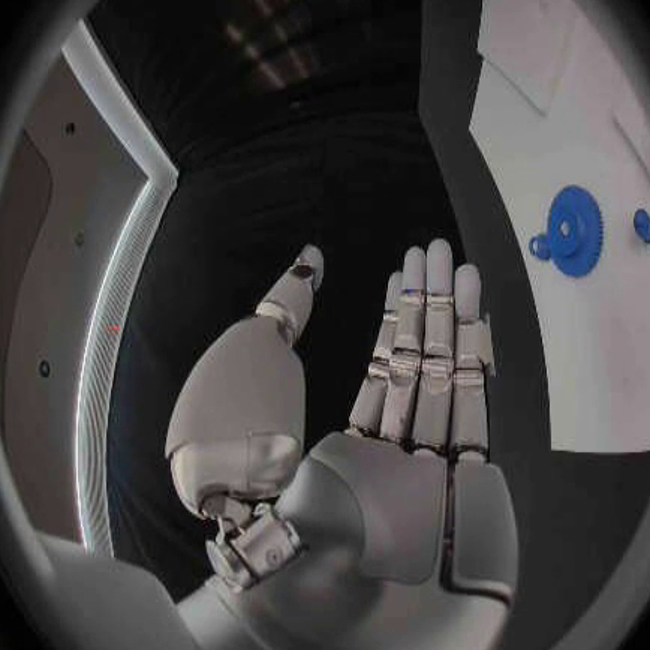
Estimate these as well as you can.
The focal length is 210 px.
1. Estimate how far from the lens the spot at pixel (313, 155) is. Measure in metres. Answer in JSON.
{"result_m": 0.868}
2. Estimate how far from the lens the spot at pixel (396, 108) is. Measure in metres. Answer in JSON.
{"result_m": 0.800}
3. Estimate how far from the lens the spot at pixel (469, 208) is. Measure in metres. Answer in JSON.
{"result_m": 0.277}
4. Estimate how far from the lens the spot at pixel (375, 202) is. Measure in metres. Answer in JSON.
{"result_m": 0.708}
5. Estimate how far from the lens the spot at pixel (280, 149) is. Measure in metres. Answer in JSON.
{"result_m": 0.959}
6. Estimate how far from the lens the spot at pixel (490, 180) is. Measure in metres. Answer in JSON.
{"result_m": 0.194}
